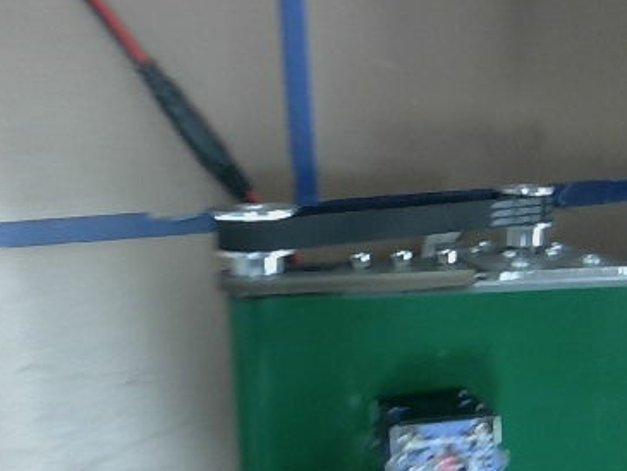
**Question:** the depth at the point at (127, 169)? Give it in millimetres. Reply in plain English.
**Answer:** The estimated depth of the point at (127, 169) from the camera is 310 mm.

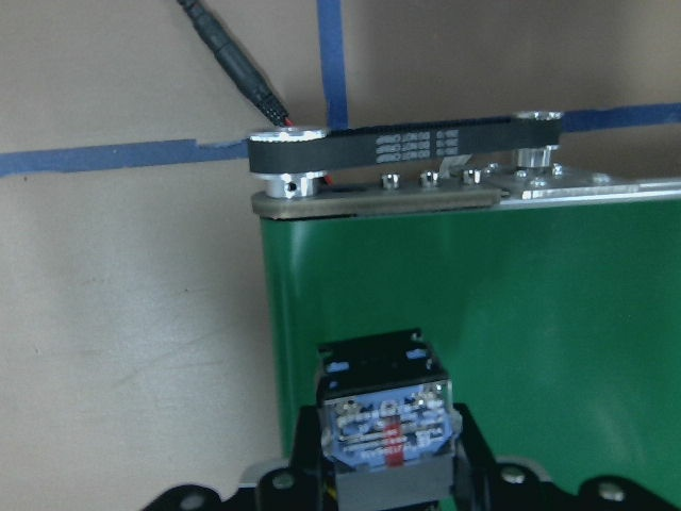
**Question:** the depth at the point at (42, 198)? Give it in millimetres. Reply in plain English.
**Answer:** The estimated depth of the point at (42, 198) from the camera is 214 mm.

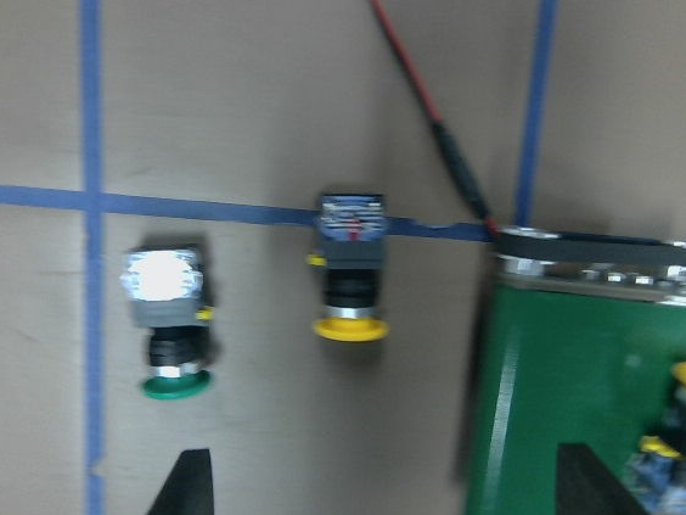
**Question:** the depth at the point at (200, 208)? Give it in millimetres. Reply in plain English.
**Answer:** The estimated depth of the point at (200, 208) from the camera is 307 mm.

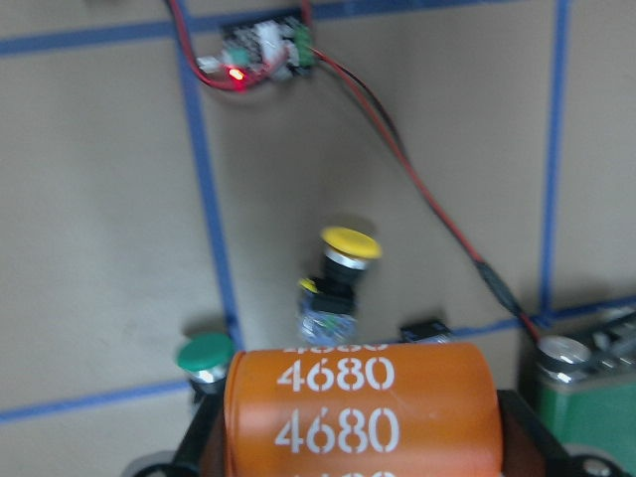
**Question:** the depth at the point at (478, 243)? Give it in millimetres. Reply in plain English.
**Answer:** The estimated depth of the point at (478, 243) from the camera is 342 mm.

